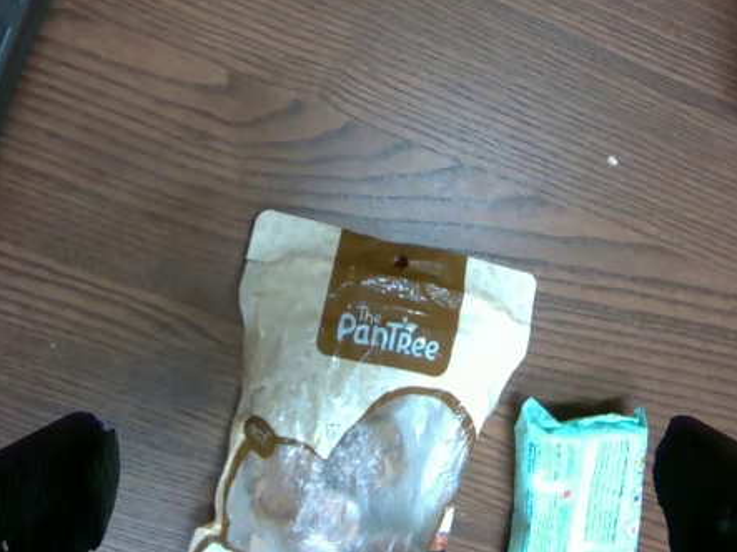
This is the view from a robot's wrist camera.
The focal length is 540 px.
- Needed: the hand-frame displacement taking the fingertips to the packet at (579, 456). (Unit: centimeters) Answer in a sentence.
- The move is 11.3 cm to the right, 15.2 cm down and 14.2 cm forward.
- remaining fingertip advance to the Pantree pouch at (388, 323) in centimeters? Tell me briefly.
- 15.7 cm from the fingertips.
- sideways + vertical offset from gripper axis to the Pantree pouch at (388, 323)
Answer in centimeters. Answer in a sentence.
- The gripper should go 1.0 cm to the right and 7.7 cm down.
